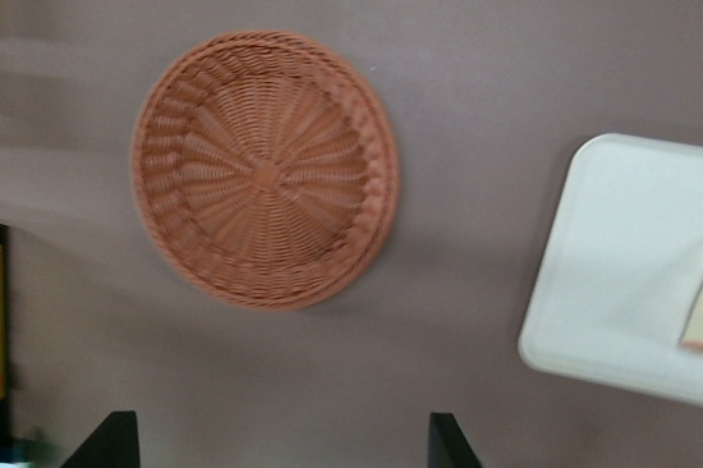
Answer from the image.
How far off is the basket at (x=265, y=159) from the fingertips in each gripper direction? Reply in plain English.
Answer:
That's 0.052 m left, 0.100 m up and 0.421 m forward.
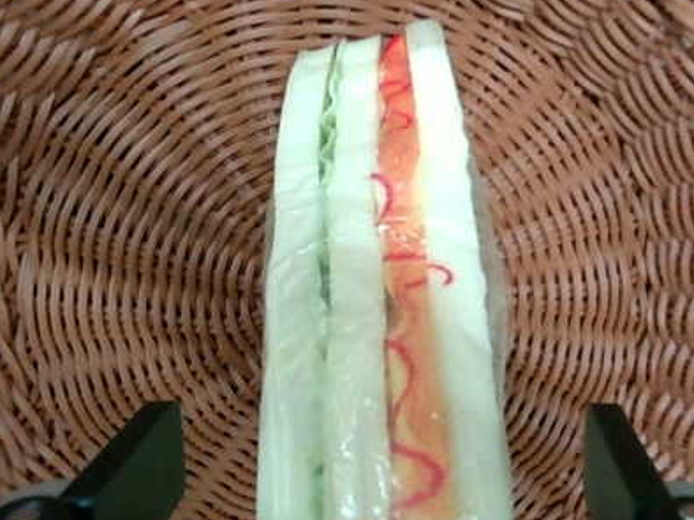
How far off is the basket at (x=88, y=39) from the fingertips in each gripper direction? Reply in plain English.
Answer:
That's 0.099 m left, 0.091 m up and 0.069 m forward.
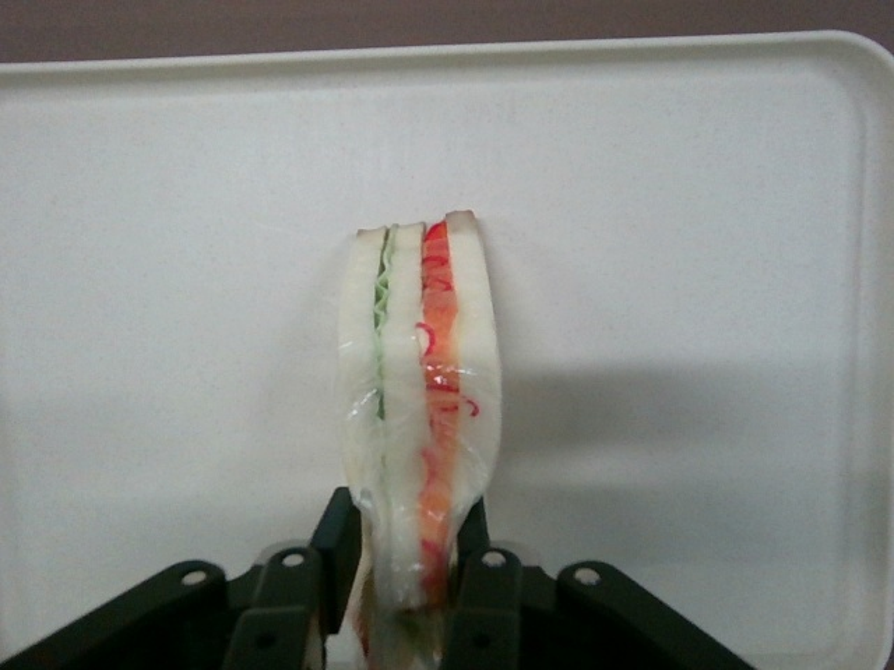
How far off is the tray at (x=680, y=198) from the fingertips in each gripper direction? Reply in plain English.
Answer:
That's 0.102 m right, 0.099 m up and 0.063 m forward.
